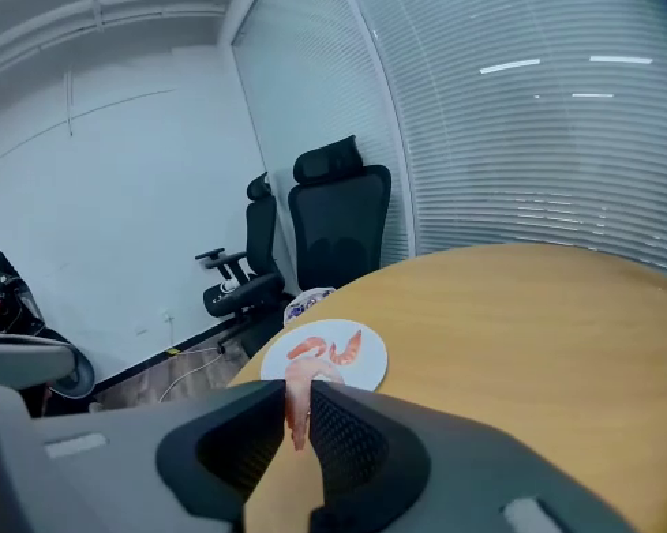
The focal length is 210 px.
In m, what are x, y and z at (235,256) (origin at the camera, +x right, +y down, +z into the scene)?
(-0.526, -0.057, 1.027)

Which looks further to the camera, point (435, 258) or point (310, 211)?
point (310, 211)

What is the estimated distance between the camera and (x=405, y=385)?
0.188 m

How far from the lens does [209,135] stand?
122.5cm

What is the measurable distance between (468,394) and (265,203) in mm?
1343

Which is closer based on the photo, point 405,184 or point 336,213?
point 405,184

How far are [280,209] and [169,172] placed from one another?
0.854 meters

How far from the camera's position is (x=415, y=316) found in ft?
0.954

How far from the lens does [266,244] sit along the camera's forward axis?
1.247 m

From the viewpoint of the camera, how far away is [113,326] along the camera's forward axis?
96.3 centimetres

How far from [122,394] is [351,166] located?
206.0 centimetres

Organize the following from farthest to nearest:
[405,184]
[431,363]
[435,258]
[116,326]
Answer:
[116,326]
[405,184]
[435,258]
[431,363]

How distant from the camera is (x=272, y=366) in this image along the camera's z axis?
22.8 centimetres

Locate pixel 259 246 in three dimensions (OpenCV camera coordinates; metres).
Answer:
(-0.493, -0.143, 1.328)

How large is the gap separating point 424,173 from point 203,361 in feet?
5.567

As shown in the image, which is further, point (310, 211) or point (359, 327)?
point (310, 211)

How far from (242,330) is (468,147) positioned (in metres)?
1.689

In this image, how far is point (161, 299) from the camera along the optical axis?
1.197 meters

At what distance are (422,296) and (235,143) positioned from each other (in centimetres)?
168.6

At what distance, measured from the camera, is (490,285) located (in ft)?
1.074

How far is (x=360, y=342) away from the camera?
247mm

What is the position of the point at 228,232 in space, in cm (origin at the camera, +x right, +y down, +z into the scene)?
(-80.8, -27.7, 146.1)

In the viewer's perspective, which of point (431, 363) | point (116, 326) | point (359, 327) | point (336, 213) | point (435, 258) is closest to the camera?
point (431, 363)
